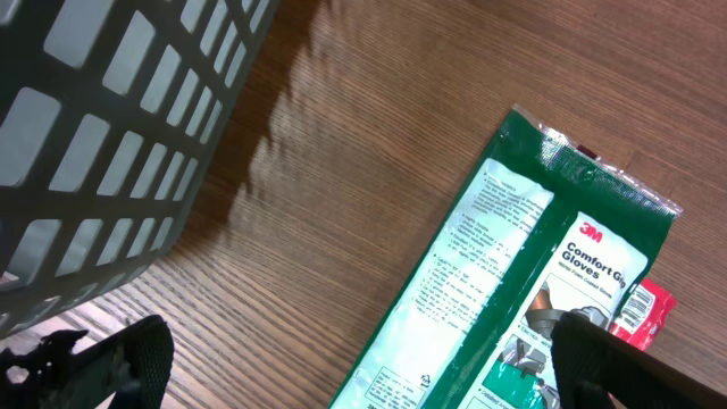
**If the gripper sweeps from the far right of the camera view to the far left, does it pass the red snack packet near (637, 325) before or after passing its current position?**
before

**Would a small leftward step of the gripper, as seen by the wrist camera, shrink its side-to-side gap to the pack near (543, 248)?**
no

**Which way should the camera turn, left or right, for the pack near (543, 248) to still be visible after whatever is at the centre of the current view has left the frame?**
right

